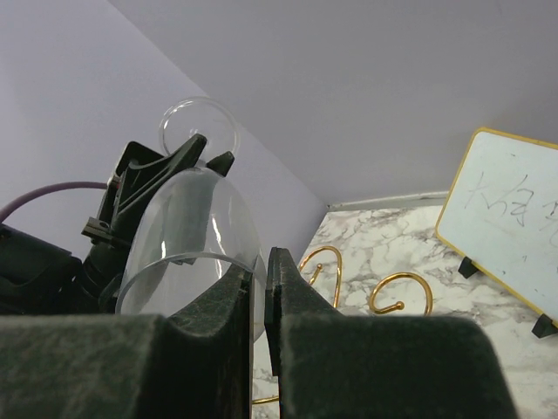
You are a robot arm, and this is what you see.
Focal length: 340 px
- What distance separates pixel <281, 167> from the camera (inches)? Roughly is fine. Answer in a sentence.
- The depth of pixel <281, 167> is 40 in.
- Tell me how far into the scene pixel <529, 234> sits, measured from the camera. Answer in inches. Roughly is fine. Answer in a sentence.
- In camera coordinates, pixel <529, 234> has a depth of 19 in.
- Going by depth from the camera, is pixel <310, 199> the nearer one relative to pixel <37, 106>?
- no
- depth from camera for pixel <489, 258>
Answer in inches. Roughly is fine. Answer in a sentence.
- Pixel <489, 258> has a depth from the camera of 21 in.
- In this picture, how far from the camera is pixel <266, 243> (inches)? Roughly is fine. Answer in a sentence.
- The range from the camera to pixel <266, 243> is 39 in.
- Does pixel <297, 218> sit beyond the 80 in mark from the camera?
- no
